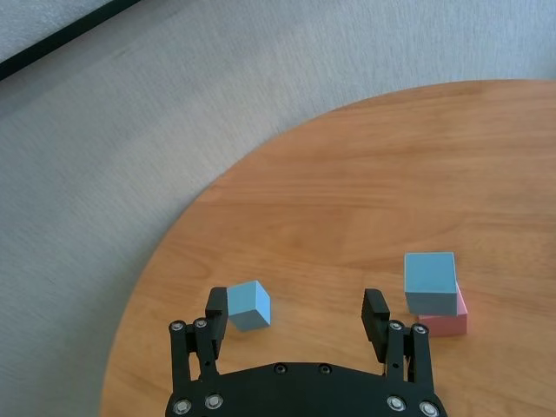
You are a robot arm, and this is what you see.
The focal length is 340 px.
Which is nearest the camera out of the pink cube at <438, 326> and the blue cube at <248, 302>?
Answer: The pink cube
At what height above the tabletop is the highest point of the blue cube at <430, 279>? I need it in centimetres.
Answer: Approx. 6.0 cm
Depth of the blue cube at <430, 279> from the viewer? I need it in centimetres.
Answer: Approx. 21.3 cm
